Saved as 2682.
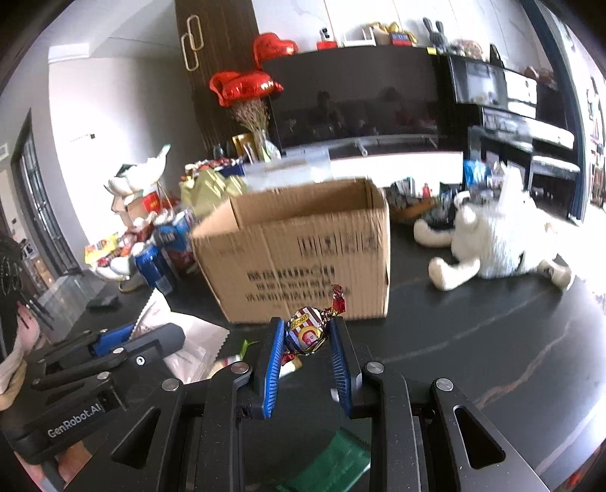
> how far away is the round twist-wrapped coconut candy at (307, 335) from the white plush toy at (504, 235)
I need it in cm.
33.9 centimeters
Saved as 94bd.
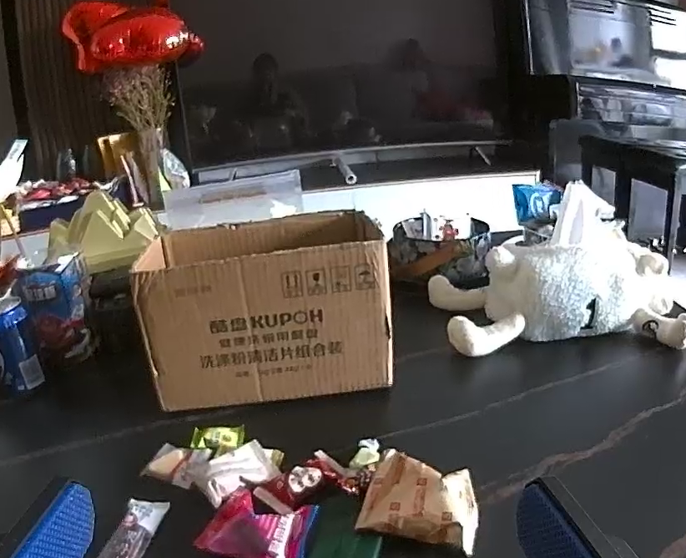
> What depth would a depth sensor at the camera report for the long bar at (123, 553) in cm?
30.0 centimeters
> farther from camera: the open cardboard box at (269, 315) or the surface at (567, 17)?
the surface at (567, 17)
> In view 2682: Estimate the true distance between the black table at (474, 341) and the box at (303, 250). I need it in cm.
24.3 centimeters
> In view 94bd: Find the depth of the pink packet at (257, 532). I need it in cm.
30.6 centimeters
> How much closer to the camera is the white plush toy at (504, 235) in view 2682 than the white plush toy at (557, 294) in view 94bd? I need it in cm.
28.1 centimeters
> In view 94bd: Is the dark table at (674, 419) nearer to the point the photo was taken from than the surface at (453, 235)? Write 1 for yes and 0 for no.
1
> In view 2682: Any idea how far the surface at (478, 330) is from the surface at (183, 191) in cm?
67.1 centimeters
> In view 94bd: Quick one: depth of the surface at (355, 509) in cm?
34.9 centimeters
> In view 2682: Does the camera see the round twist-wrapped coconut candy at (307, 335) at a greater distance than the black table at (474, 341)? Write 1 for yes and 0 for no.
0
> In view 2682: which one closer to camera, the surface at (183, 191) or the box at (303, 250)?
the box at (303, 250)
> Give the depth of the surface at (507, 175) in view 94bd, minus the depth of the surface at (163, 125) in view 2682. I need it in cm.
-64.2 centimeters
